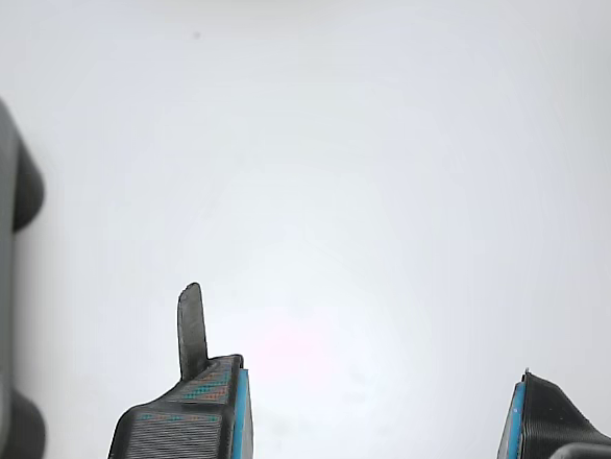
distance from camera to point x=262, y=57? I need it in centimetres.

36.6 cm.

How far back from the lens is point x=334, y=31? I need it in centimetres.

37.5 cm.

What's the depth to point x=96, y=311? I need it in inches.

11.8 in.

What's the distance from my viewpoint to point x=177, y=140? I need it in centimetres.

34.1 cm.

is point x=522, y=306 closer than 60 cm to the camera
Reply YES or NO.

YES.

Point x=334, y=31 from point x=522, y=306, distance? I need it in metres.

0.176 m.

